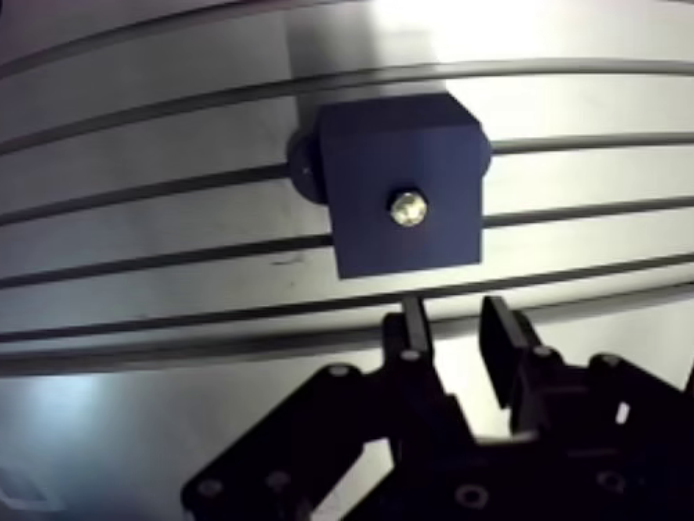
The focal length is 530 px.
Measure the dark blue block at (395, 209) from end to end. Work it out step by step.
Actual size ≈ 9.5 cm
Endpoints: (383, 98), (403, 272)
Apparent size = sqrt((403 - 383)^2 + (272 - 98)^2) = 175 px
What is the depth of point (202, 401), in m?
0.385
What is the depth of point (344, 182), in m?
0.243
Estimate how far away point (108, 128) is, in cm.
28.9
